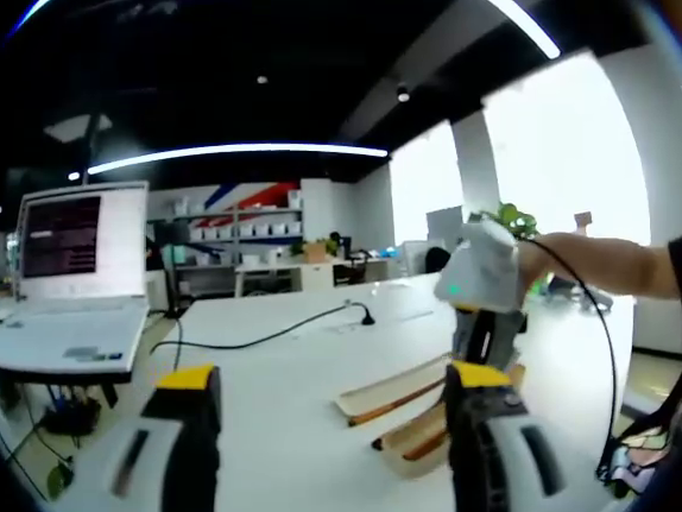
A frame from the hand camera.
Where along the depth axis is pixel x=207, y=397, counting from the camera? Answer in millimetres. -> 74
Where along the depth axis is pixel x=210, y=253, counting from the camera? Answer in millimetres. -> 4494
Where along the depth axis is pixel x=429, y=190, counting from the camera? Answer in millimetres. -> 3489
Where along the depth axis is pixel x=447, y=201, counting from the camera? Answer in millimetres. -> 3180
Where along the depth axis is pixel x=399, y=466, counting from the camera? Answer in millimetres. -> 167
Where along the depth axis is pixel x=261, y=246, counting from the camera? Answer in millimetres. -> 4730
